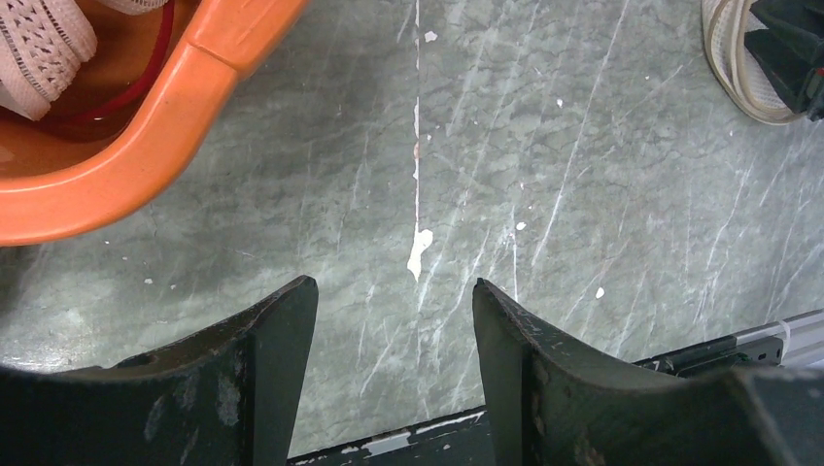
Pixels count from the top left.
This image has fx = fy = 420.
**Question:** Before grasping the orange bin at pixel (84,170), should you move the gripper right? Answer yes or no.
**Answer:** no

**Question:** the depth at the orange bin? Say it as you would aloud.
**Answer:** eleven centimetres

